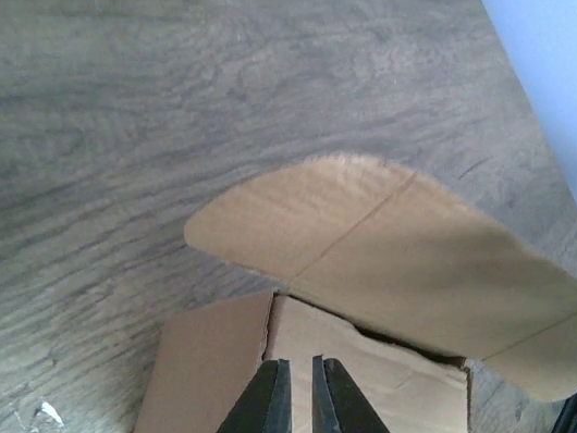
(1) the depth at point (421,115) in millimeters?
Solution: ~403 mm
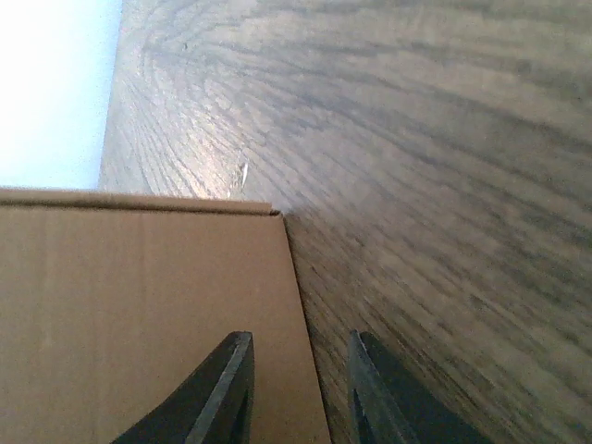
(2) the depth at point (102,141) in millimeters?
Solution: ~644 mm
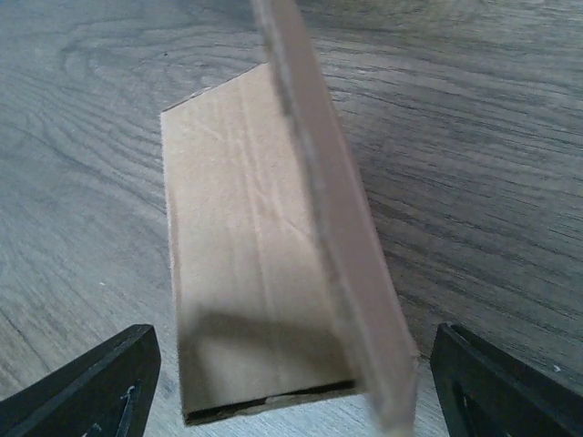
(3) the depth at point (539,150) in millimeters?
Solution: ~177 mm
